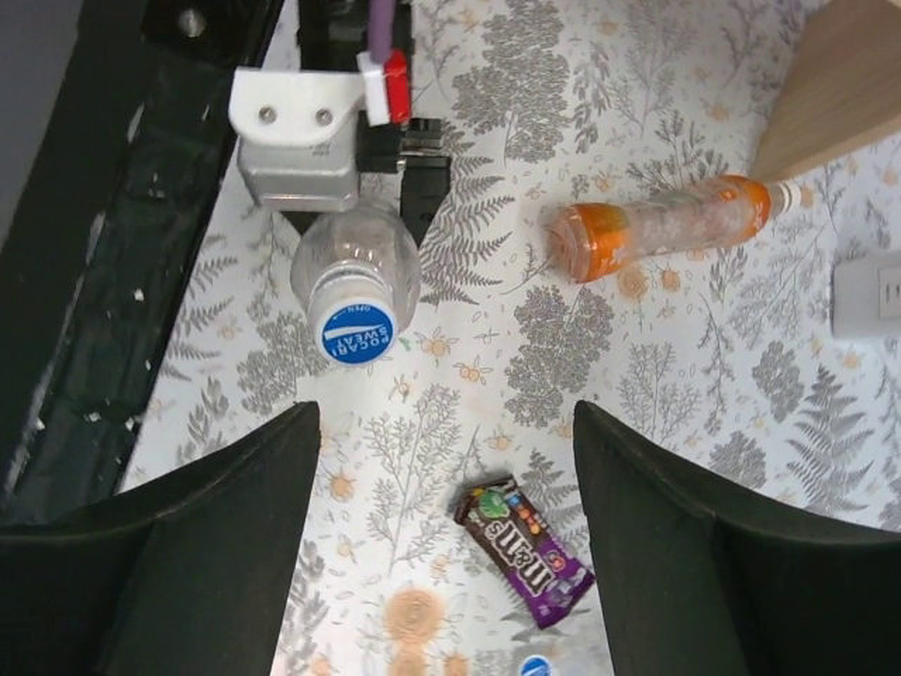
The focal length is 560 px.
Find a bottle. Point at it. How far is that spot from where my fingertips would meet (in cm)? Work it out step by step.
Where the fingertips would meet: at (445, 415), depth ≈ 14.9 cm
Bottle: at (718, 211), depth ≈ 43.4 cm
Forward = object depth − fingertip depth = 43.4 − 14.9 = 28.5 cm
Right of the fingertips ≈ 21.3 cm
Down from the fingertips ≈ -12.3 cm
Total distance = √(forward² + right² + down²) = √(28.5² + 21.3² + (-12.3)²) = 37.6 cm
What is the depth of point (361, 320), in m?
0.186
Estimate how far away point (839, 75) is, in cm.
45.8
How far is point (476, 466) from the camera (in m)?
0.451
